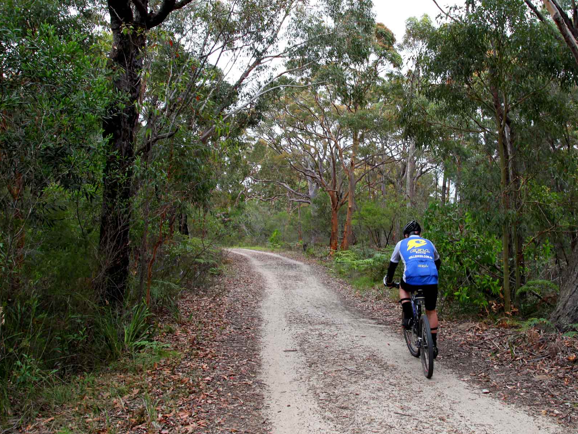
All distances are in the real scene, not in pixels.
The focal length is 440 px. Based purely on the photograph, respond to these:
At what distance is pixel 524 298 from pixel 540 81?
3882mm

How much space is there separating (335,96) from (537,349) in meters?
15.9

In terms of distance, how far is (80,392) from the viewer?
4.60 metres

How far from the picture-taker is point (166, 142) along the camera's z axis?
22.0 feet

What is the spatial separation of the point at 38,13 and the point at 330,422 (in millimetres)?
8714

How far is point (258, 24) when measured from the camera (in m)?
14.5

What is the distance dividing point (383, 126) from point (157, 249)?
17073 mm

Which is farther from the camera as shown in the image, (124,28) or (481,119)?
(481,119)

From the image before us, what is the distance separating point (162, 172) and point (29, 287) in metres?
2.38

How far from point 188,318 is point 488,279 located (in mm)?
5335

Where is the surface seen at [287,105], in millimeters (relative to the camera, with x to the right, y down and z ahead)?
(-65, -6340, 25313)

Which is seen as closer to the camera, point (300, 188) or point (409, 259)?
point (409, 259)

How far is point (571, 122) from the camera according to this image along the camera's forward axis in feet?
31.1

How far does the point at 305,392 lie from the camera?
463cm

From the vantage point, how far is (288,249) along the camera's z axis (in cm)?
3441

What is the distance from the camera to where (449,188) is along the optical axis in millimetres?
32374

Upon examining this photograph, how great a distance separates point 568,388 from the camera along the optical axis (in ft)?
14.9

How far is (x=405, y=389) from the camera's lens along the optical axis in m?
4.61

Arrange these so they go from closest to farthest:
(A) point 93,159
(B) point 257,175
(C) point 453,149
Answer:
(A) point 93,159 → (C) point 453,149 → (B) point 257,175

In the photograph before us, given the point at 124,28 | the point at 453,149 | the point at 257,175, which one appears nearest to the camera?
the point at 124,28

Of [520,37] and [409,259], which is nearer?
[409,259]

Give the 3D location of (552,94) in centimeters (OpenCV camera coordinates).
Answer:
(517, -239, 863)

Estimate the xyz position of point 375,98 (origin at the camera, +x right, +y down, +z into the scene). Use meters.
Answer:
(4.22, -5.71, 21.44)
